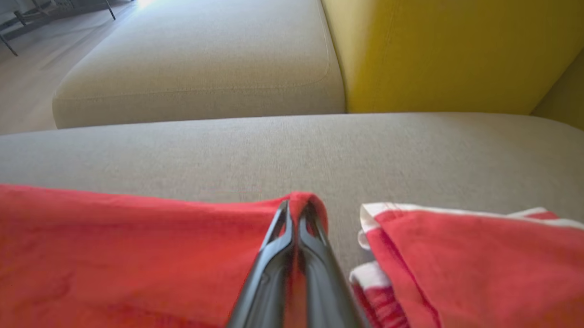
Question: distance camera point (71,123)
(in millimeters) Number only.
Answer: 433

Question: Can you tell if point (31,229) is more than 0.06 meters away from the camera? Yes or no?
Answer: yes

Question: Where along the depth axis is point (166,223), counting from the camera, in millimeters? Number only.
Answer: 139

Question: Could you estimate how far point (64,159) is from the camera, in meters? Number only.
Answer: 0.23

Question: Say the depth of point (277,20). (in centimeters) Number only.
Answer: 54

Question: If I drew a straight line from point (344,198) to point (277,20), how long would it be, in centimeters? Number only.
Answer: 50

